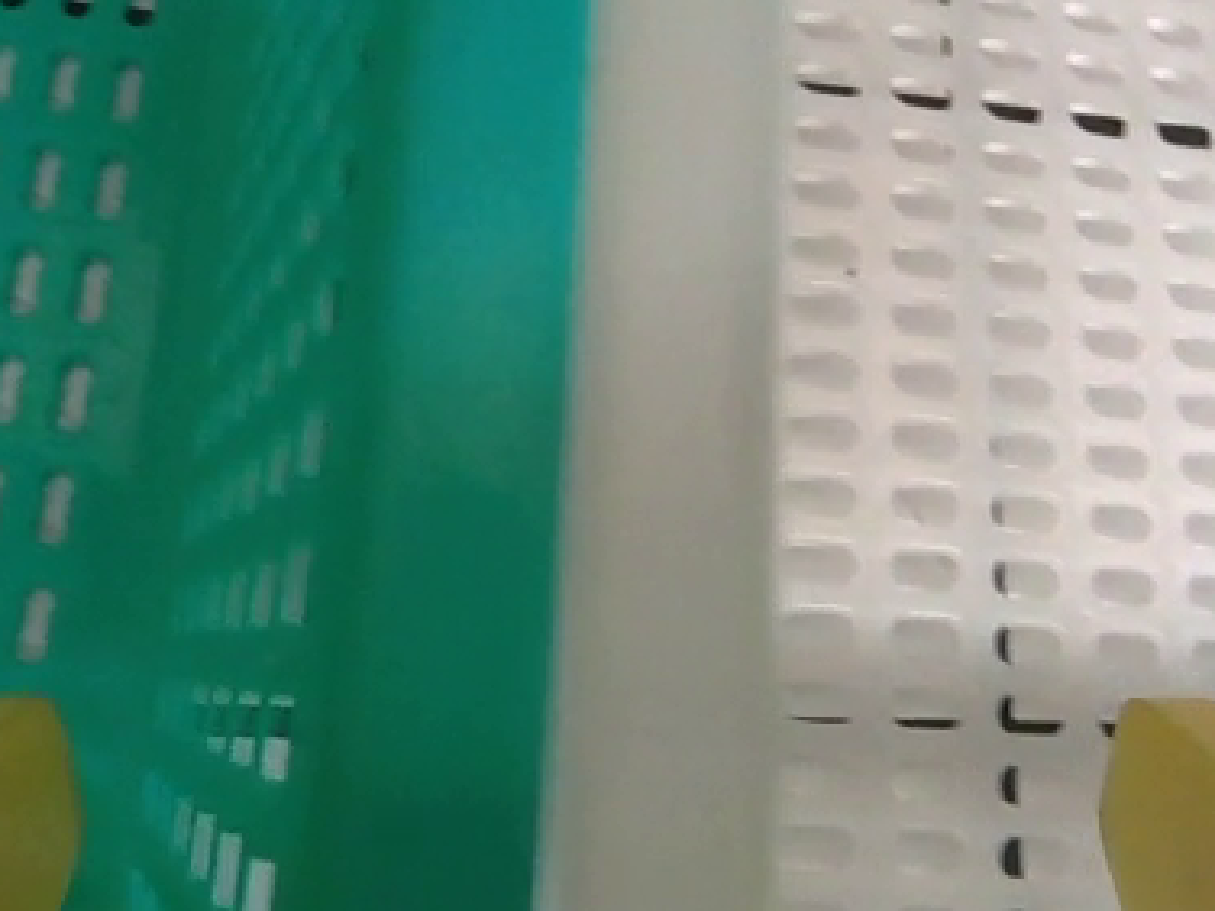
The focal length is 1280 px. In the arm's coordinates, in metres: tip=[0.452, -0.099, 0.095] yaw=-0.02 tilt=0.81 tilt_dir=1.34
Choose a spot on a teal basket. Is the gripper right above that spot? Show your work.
Teal basket: pixel (30, 156)
Spot straight below the gripper: (455, 741)
Offset right in the image ~ -0.064 m
Offset up in the image ~ 0.079 m
Image right, in the arm's axes = (cos(yaw), sin(yaw)) = (cos(-0.02), sin(-0.02)) = (1.000, -0.020)
Image up, in the arm's axes = (-sin(yaw), cos(yaw)) = (0.020, 1.000)
Move = offset right * image right + offset up * image up = -0.064 * (1.000, -0.020) + 0.079 * (0.020, 1.000) = (-0.062, 0.080) m
Goal = tip + move = (0.452, -0.099) + (-0.062, 0.080) = (0.390, -0.019) m
Distance to move = sqrt((-0.062)**2 + 0.080**2) = 0.101 m
Lined up (within 0.02 m)? 0.101 >= 0.02, so no
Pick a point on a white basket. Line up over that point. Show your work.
White basket: pixel (1097, 156)
Spot straight below the gripper: (455, 741)
Offset right in the image ~ 0.103 m
Offset up in the image ~ 0.092 m
Image right, in the arm's axes = (cos(yaw), sin(yaw)) = (cos(-0.02), sin(-0.02)) = (1.000, -0.020)
Image up, in the arm's axes = (-sin(yaw), cos(yaw)) = (0.020, 1.000)
Move = offset right * image right + offset up * image up = 0.103 * (1.000, -0.020) + 0.092 * (0.020, 1.000) = (0.105, 0.090) m
Goal = tip + move = (0.452, -0.099) + (0.105, 0.090) = (0.557, -0.009) m
Distance to move = sqrt(0.105**2 + 0.090**2) = 0.138 m
Lined up to begin with (within 0.02 m)? 0.138 >= 0.02, so no
